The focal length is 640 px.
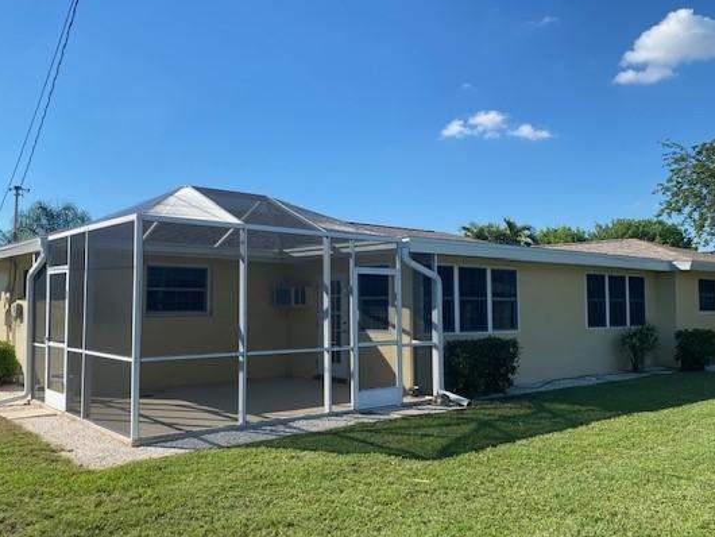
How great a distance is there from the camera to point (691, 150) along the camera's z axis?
19.7 metres

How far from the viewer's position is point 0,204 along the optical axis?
22227 millimetres

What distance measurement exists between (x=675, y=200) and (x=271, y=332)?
13916 mm

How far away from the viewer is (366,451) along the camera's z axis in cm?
640

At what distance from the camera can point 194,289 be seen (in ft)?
37.6

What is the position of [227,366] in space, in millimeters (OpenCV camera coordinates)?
(-2461, 1848, 11948)

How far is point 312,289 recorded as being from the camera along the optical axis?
12.1 meters

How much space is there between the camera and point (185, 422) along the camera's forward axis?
7.86 m

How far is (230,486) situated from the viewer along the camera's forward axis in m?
5.18

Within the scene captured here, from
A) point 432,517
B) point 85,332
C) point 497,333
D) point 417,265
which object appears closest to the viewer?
point 432,517

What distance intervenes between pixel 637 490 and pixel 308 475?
106 inches

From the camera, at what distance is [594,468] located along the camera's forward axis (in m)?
5.82

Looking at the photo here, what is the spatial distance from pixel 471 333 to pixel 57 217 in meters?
36.5

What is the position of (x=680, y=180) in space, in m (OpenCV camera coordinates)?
(9.89, -2.71, 19.76)

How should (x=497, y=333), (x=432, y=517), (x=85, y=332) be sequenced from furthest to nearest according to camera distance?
1. (x=497, y=333)
2. (x=85, y=332)
3. (x=432, y=517)

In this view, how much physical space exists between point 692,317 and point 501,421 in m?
9.72

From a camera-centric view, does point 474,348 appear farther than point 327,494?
Yes

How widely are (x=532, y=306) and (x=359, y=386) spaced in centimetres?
431

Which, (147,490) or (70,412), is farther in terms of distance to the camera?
(70,412)

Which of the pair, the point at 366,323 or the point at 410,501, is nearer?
the point at 410,501

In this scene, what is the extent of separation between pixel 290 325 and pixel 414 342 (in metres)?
3.82

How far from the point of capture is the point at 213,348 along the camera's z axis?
38.1 ft

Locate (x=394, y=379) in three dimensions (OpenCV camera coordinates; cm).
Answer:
(58, 175, 1001)
